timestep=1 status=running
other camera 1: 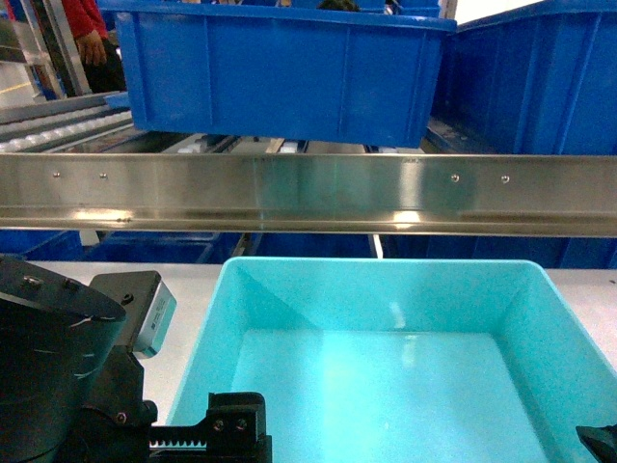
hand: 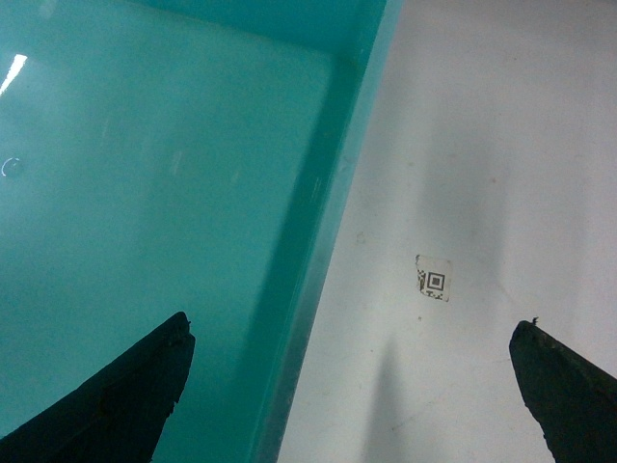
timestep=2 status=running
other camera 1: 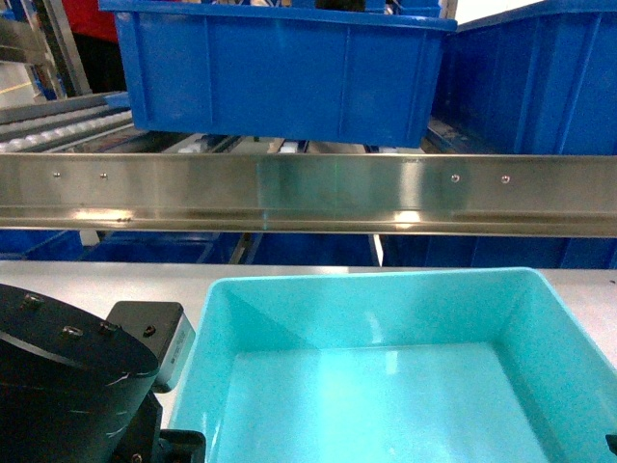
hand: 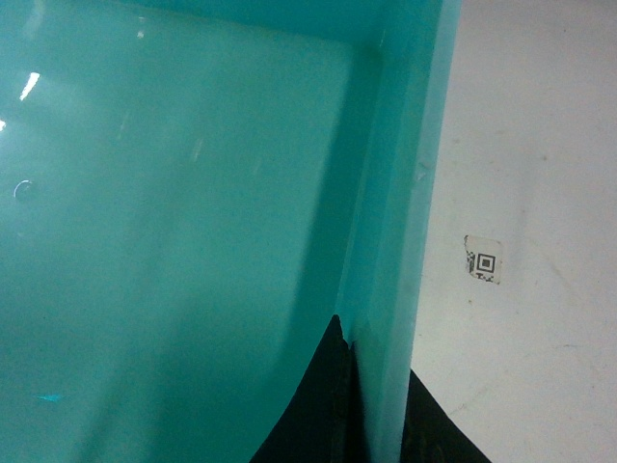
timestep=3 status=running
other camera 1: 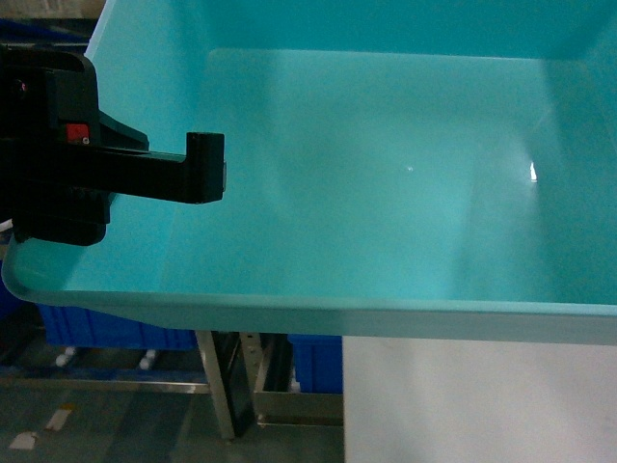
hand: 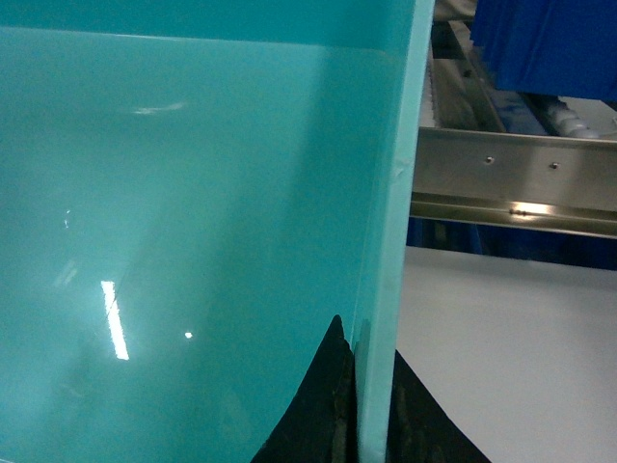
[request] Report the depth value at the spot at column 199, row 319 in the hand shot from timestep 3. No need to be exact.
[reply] 7 inches from the camera.
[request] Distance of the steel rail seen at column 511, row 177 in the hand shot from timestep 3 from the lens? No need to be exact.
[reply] 16 inches, roughly.
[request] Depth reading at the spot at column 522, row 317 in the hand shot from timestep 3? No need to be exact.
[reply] About 18 inches.
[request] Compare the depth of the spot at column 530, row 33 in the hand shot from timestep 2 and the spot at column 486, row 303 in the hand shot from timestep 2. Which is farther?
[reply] The spot at column 530, row 33 in the hand shot from timestep 2, it's more distant.
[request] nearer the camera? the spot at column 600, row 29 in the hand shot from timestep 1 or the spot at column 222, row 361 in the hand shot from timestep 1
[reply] The spot at column 222, row 361 in the hand shot from timestep 1 is in front.
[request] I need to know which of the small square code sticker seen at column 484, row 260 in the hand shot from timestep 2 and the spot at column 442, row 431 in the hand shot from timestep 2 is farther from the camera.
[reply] It would be the small square code sticker seen at column 484, row 260 in the hand shot from timestep 2.
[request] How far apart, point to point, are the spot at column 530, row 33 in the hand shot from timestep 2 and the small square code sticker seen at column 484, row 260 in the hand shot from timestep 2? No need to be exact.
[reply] Roughly 5 inches.
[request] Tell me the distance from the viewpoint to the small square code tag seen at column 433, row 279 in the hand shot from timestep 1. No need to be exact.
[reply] Around 7 inches.
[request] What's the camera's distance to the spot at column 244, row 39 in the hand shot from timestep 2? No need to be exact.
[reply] Estimated at 8 inches.
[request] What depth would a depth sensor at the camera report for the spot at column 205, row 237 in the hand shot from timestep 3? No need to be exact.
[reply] Looks like 7 inches.
